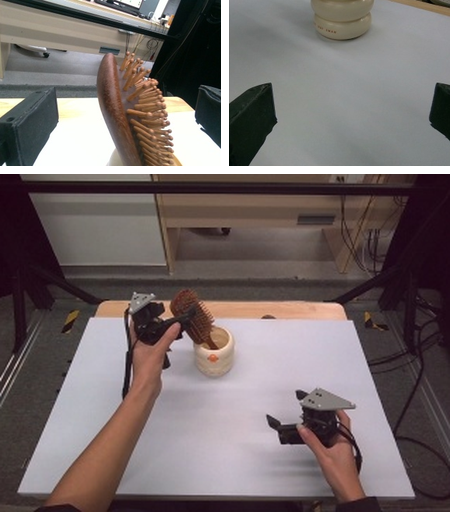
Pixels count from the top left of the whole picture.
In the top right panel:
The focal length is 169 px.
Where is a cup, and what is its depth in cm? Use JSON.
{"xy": [343, 12], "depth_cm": 24.8}
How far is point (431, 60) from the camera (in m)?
0.248
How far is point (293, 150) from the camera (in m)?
0.161
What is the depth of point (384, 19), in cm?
33.6
